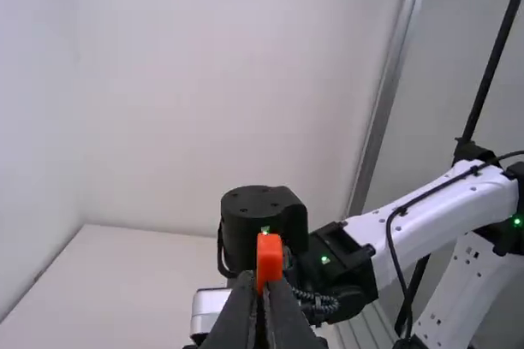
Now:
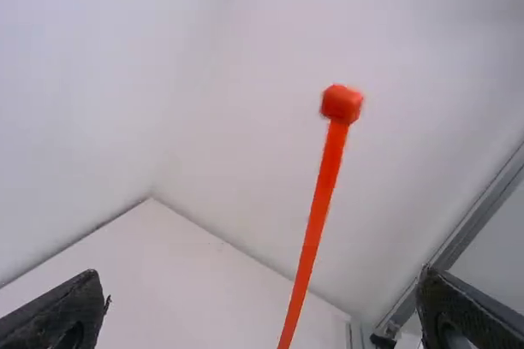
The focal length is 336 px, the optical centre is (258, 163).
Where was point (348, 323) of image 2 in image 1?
hidden
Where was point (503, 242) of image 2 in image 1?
[406, 133]
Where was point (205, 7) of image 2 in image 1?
[45, 16]
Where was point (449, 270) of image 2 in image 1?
[374, 175]
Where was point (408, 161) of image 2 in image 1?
[306, 94]
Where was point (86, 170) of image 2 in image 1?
out of view
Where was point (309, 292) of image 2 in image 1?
hidden
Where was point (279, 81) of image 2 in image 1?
[159, 64]
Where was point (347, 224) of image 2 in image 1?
[276, 171]
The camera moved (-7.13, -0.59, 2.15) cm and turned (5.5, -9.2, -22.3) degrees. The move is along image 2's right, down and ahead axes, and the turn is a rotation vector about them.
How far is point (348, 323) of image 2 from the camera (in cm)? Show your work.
Match in image 1: hidden, so can't triangulate
Estimated depth ~ 92.1 cm
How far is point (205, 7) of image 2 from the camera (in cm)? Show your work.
Match in image 1: (45, 16)
Lens distortion: small
With the camera's turn undone = (45, 16) rotated by (-5.5, 9.2, 22.3) degrees = (176, 9)
Shift in x = 176 - 205 = -29 px
Pixels from centre = 176 - 258 = -82 px
Depth = (focal length * move right - pixels from centre * move ahead) / shift = (336 * (-7.13) - (-82) * 2.15) / (-29) = (-2395.68 - (-176.3)) / (-29) = -2219.38 / (-29) = 76.5 cm
